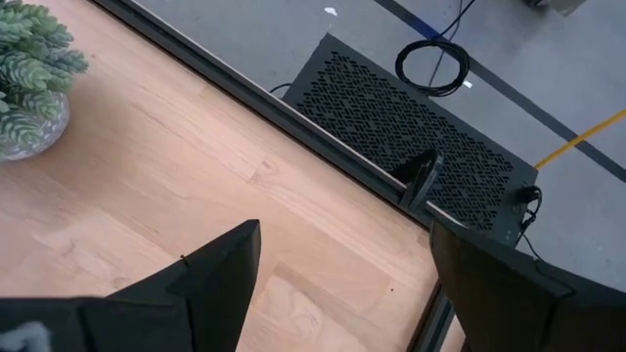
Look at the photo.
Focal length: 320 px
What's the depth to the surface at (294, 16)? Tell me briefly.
Estimated at 1.37 m.
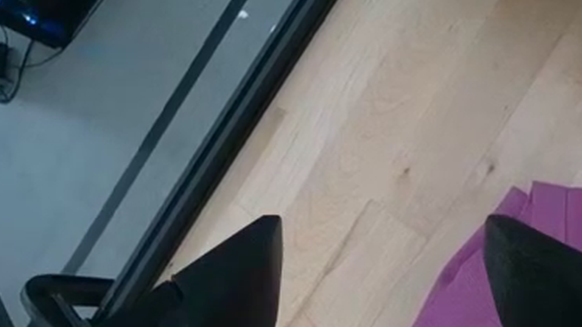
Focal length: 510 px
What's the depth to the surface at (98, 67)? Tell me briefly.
Estimated at 2.13 m.
